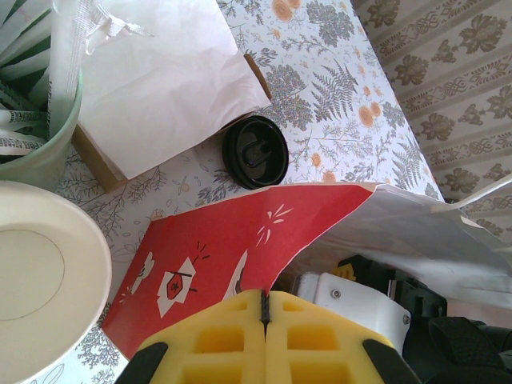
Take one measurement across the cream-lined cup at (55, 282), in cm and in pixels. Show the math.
Real span ≈ 7.6 cm
Edges: (55, 194), (55, 364)
Apparent span = 364 − 194 = 170 px
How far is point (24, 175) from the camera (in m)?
0.156
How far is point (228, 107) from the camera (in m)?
0.328
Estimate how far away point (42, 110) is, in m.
0.218
